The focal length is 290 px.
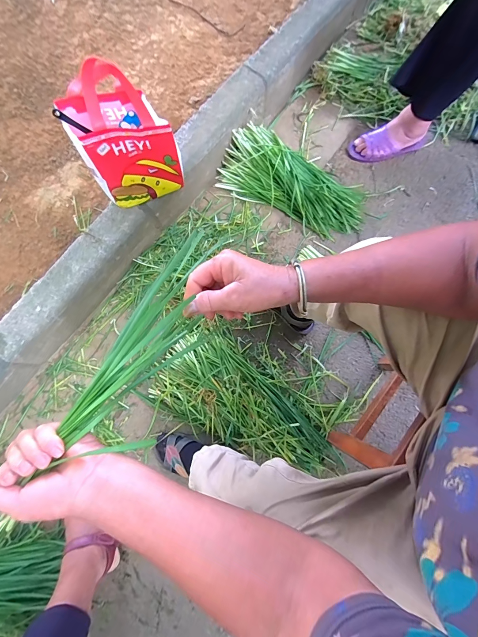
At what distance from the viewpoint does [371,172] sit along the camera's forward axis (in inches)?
36.04

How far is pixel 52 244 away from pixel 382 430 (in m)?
1.013

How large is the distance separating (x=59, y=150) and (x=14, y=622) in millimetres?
1195

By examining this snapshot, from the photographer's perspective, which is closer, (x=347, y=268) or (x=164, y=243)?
(x=347, y=268)

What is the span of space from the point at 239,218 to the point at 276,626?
851mm

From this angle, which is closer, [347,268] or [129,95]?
[347,268]

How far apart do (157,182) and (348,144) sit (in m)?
0.637

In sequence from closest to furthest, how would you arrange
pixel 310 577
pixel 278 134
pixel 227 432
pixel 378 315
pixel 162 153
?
pixel 310 577 < pixel 378 315 < pixel 162 153 < pixel 227 432 < pixel 278 134

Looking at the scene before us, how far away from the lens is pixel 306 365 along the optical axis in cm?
78.5

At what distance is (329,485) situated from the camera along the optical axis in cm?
36.6

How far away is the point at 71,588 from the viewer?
0.547 metres

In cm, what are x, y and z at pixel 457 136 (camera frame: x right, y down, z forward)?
(70.6, -58.7, 93.4)

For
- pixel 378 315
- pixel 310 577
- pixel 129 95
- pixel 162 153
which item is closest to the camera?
pixel 310 577

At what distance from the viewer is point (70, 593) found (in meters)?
0.537

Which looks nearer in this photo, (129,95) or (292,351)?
(129,95)

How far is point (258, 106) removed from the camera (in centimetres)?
86.3

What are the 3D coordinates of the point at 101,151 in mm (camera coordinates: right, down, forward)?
(-278, -338, 586)

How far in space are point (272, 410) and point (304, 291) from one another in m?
0.487

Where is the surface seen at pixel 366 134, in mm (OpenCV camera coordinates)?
(399, -574, 903)

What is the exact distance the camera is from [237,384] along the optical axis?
0.715 m

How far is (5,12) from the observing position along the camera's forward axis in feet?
3.180

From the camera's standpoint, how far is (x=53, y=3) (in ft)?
3.217

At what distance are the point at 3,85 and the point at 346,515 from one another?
55.47 inches
